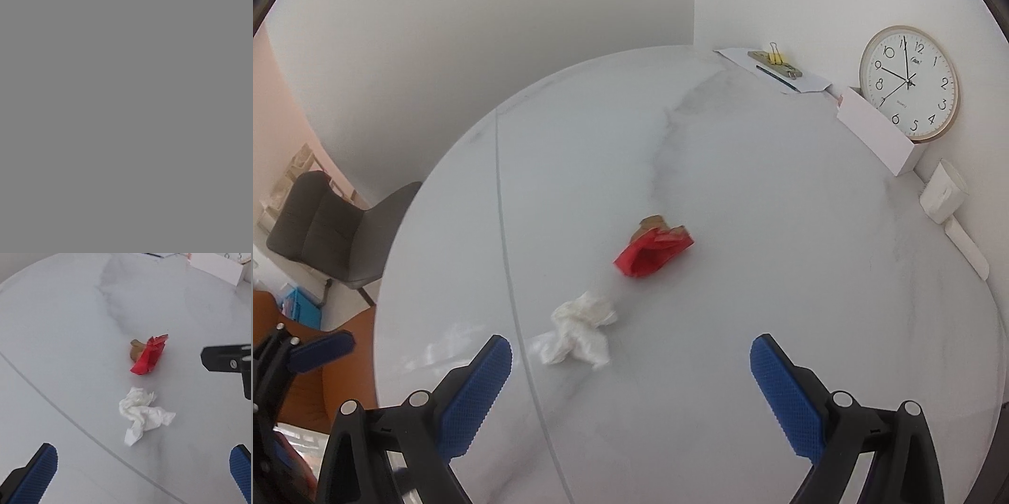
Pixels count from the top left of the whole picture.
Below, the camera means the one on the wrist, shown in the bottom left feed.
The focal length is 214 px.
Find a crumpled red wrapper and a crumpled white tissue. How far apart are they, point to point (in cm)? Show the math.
Crumpled red wrapper: pixel (148, 358), depth ≈ 32.5 cm
Crumpled white tissue: pixel (143, 415), depth ≈ 28.7 cm
Gap across the image ≈ 8.3 cm
Depth gap = 32.5 - 28.7 = 3.8 cm
Straight-line distance = sqrt(gap across the image^2 + depth gap^2) = sqrt(8.3^2 + 3.8^2) = 9.1 cm
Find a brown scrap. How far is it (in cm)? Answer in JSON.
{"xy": [135, 347], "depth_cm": 36.5}
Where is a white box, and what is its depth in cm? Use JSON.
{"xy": [216, 263], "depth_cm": 61.2}
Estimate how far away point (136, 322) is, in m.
0.43
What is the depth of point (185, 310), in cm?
48.5
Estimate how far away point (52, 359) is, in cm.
35.6
